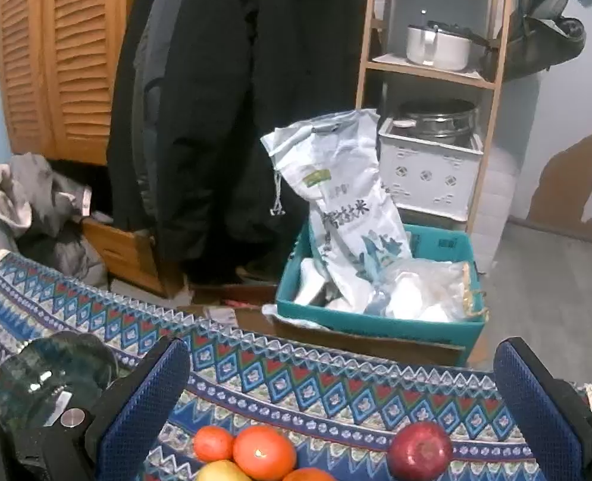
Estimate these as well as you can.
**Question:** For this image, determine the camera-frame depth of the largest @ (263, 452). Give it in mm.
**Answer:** 323 mm

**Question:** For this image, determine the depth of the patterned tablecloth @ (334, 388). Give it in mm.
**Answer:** 430 mm

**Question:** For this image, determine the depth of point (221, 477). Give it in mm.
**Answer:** 294 mm

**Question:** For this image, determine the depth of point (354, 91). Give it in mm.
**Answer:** 788 mm

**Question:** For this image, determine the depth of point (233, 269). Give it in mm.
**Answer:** 1044 mm

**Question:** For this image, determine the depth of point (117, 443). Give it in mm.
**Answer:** 68 mm

